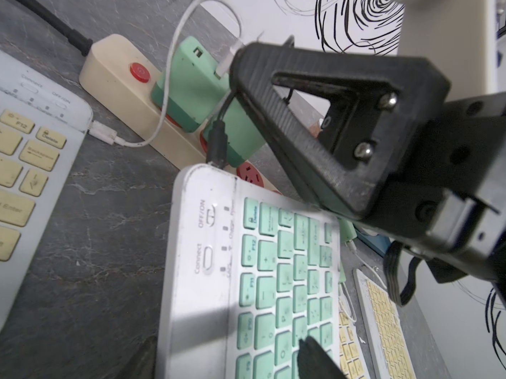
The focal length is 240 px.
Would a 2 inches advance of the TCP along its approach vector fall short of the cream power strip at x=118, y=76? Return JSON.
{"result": true}

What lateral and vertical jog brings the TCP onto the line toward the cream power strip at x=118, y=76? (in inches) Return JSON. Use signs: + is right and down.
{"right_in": -3.2, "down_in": -3.5}

